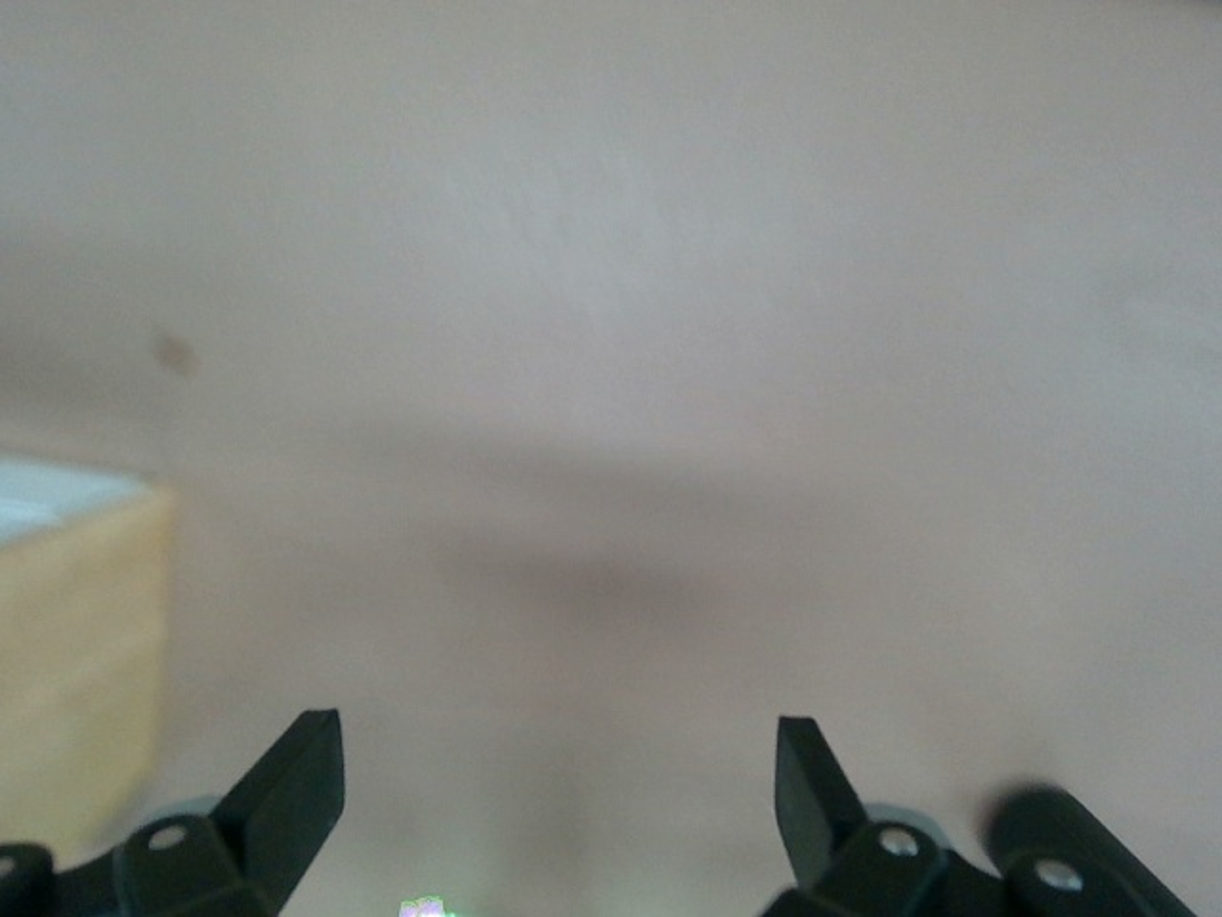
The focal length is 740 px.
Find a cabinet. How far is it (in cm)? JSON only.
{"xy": [79, 650], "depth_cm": 49.5}
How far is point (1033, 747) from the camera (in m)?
0.649
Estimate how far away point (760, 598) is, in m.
0.615
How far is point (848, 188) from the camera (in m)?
0.556
